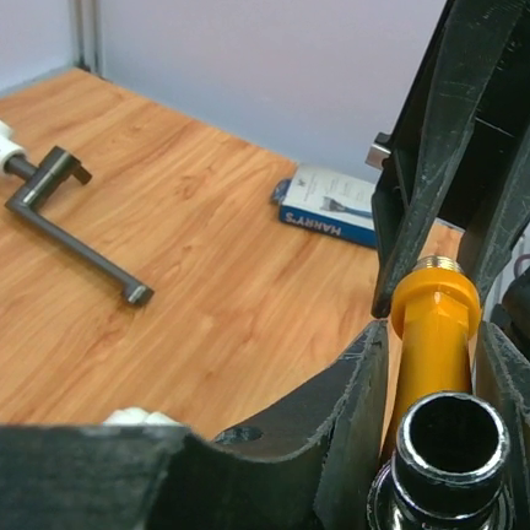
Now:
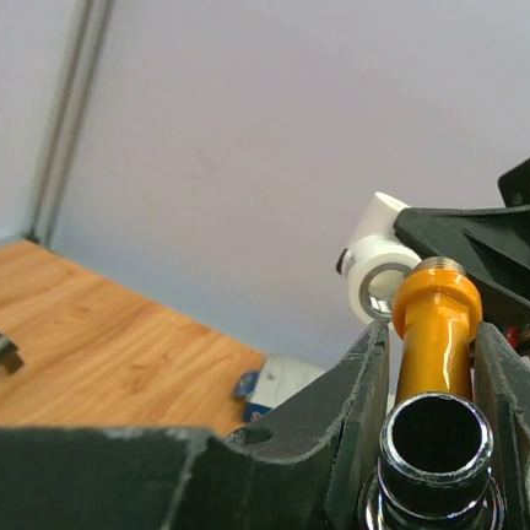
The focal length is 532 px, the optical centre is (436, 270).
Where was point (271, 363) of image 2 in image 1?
[302, 171]
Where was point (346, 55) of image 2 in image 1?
out of view
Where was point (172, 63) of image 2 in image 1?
out of view
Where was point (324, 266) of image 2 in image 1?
[346, 76]
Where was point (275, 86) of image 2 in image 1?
out of view
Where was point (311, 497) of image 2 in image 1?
on the gripper
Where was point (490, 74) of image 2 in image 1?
out of view
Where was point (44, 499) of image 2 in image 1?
on the gripper
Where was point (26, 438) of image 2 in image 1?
on the gripper
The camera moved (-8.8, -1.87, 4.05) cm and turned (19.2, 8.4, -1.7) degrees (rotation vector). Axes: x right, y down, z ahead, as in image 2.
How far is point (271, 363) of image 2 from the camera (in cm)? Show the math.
Same point in image 1: (302, 171)
Lens distortion: small
With the camera's turn undone = (302, 171) rotated by (-19.2, -8.4, 1.7) degrees = (216, 346)
Disparity in x = 216 − 271 = -55 px
Pixels from centre = 216 − 436 = -220 px
Depth = (focal length × move right − pixels from centre × move ahead) / disparity = (532 × (-8.8) − (-220) × 4.05) / (-55) = (-4681.6 − (-891)) / (-55) = -3790.6 / (-55) = 68.9 cm
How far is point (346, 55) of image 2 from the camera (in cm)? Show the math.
Same point in image 1: out of view, so can't triangulate
Depth ≈ 69.9 cm
